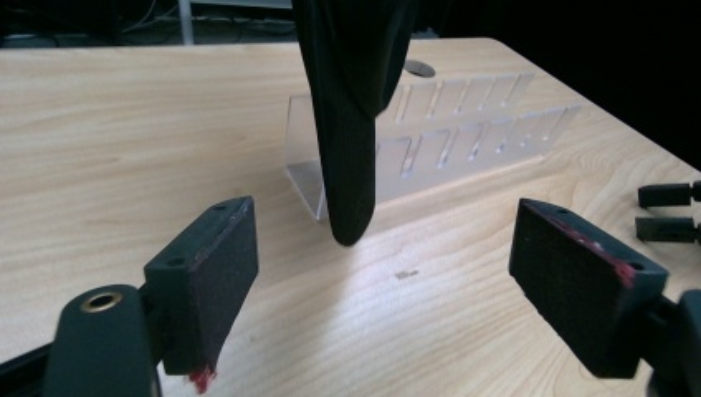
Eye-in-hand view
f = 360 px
Q1. Checking: how far is the point at (174, 225) from my camera right now? Use a full sentence.
A1. The distance between the lens and the point at (174, 225) is 284mm.

Q2. Checking: how far is the point at (604, 217) from my camera right now? Use a full sentence.
A2. The distance between the lens and the point at (604, 217) is 399mm.

Q3. Checking: how far is the point at (227, 191) from my camera right now? Use a full sentence.
A3. The distance between the lens and the point at (227, 191) is 324mm.

Q4. Checking: how far is the point at (0, 267) from my camera right now? Use a full sentence.
A4. The distance between the lens and the point at (0, 267) is 202mm.

